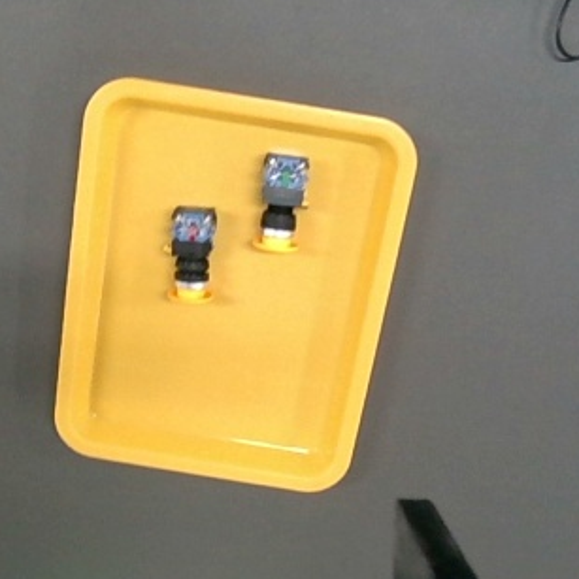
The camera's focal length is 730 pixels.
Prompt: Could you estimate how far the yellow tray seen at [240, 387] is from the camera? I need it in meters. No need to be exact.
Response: ~0.66 m

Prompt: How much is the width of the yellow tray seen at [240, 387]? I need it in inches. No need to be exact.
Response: ~10 in

